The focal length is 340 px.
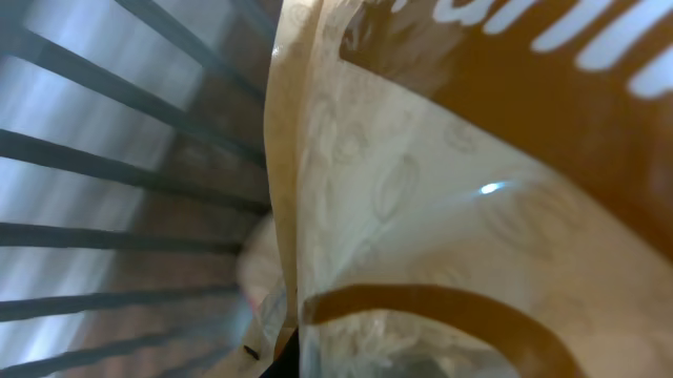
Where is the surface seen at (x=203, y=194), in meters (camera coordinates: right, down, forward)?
(-0.091, 0.004, 0.230)

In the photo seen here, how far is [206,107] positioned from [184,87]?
0.063 ft

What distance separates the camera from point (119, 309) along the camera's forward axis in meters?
0.207

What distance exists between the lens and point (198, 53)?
18.8 centimetres

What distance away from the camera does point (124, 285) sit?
0.204 meters

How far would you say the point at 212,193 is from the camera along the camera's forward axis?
236 millimetres

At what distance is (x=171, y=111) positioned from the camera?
0.622 ft

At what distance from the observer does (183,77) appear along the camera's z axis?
0.187m

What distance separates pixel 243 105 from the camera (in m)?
0.229

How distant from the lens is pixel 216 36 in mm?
193

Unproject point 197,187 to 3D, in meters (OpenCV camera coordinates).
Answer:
(-0.093, -0.001, 0.223)

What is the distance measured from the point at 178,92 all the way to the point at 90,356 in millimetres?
164

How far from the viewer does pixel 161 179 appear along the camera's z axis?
7.87 inches

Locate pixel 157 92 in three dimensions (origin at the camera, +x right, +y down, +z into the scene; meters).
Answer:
(-0.096, -0.051, 0.179)
